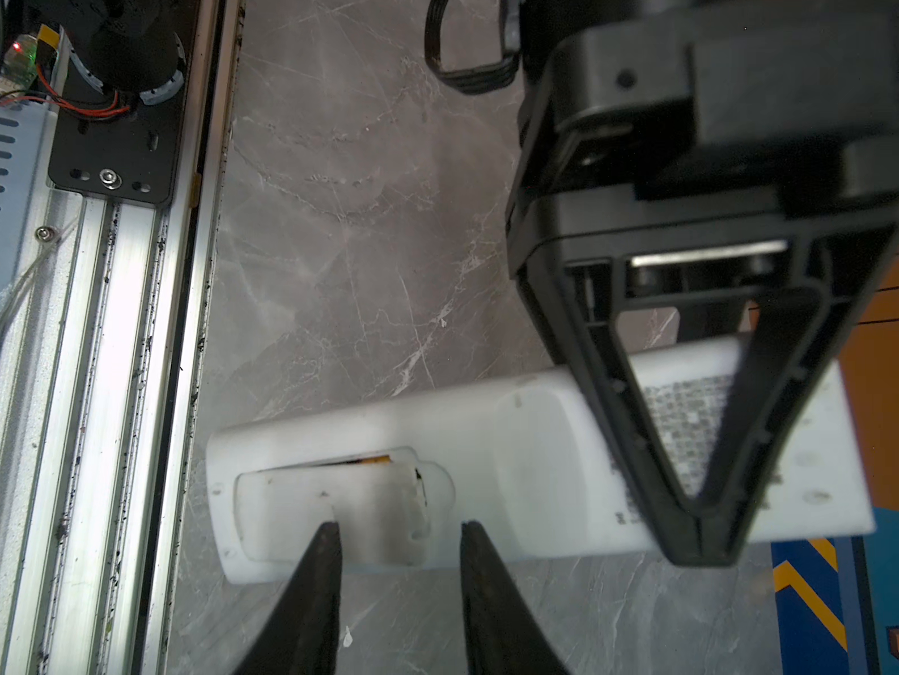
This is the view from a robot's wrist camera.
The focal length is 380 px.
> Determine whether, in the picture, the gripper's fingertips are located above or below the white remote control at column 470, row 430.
Below.
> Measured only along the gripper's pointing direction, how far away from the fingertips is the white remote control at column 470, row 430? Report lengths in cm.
Approximately 2.1 centimetres.
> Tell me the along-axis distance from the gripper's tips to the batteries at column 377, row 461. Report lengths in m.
Approximately 0.021 metres.
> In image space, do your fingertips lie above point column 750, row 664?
Yes.
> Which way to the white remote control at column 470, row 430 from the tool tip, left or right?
Right.
